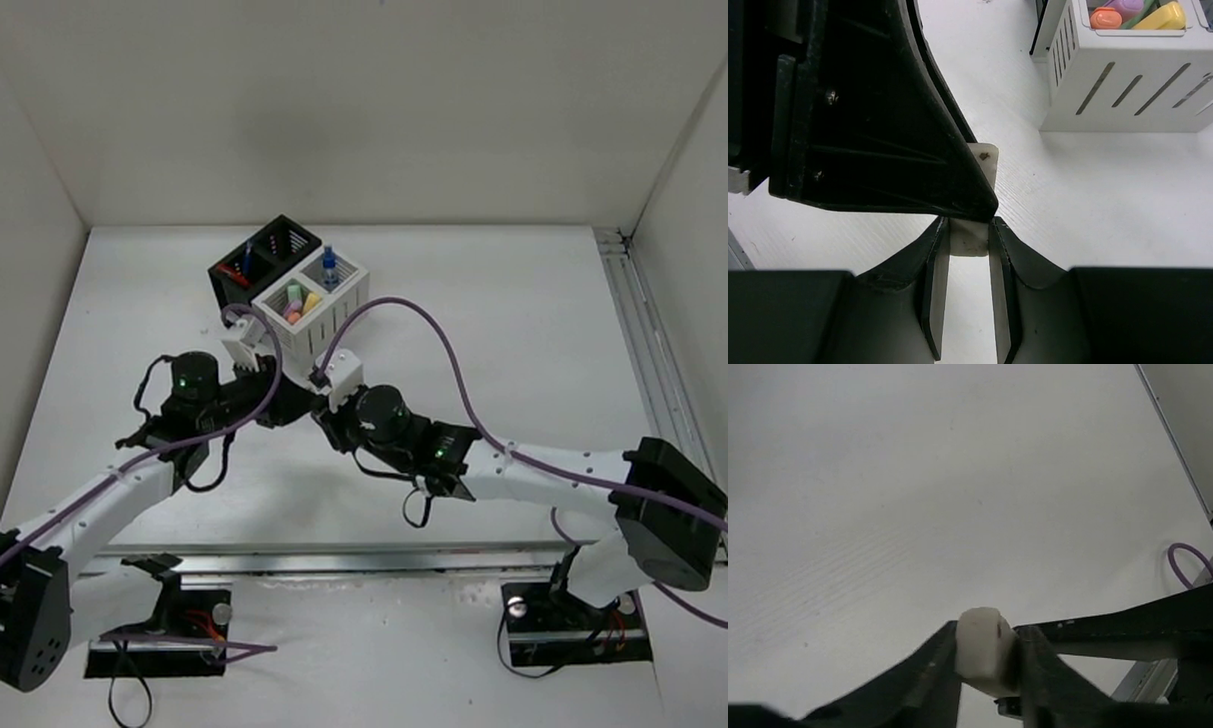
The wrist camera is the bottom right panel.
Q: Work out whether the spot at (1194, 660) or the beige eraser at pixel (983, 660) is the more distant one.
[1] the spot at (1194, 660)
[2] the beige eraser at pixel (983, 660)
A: [1]
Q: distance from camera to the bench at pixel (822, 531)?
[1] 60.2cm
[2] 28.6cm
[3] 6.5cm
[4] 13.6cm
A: [2]
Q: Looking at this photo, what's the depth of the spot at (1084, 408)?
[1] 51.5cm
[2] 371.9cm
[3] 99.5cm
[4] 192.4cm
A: [1]
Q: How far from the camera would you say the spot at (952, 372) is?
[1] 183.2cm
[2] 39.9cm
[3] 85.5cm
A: [2]
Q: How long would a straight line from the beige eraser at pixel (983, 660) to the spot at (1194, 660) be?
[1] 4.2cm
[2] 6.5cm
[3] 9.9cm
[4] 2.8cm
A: [3]
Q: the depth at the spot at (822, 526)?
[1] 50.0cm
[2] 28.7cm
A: [2]
